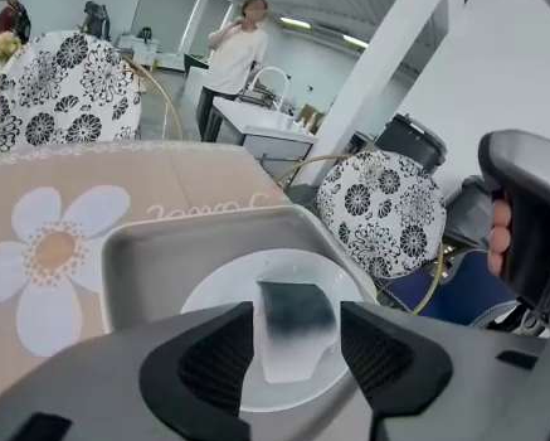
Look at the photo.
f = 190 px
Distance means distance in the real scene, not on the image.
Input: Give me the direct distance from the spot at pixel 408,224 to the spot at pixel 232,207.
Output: 0.52 metres
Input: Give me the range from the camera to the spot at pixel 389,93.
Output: 3.43 metres
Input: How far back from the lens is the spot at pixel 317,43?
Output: 3.67 metres
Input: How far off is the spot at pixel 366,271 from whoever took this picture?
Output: 0.54 metres
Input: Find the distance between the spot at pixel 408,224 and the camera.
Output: 0.49 metres
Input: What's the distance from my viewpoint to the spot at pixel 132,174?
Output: 0.22 metres
